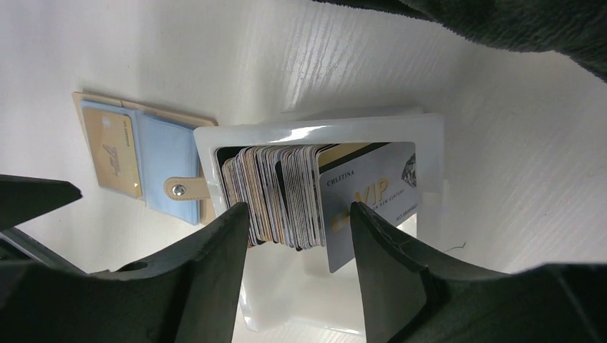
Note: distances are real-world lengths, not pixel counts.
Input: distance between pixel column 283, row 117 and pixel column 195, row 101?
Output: 7.8 centimeters.
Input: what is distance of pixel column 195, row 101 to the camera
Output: 24.9 centimeters.
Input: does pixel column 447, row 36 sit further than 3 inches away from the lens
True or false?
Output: True.
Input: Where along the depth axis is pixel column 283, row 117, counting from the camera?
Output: 22.5 centimeters.
